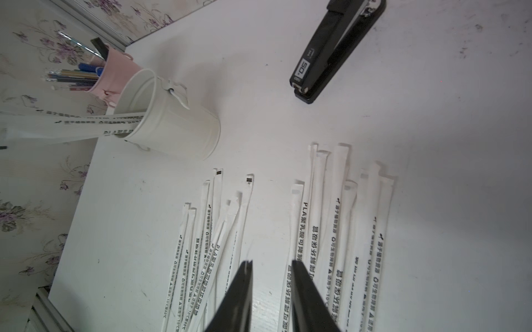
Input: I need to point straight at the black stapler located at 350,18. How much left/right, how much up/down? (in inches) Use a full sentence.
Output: The planar move that aligns the end effector with the black stapler located at 350,18 is 3.5 inches right and 5.2 inches up.
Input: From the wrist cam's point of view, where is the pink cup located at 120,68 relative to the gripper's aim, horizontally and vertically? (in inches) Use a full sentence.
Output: The horizontal and vertical correction to target the pink cup located at 120,68 is 10.8 inches left and 3.3 inches up.
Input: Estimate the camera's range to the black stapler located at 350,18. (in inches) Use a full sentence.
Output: In camera coordinates, the black stapler located at 350,18 has a depth of 8.2 inches.
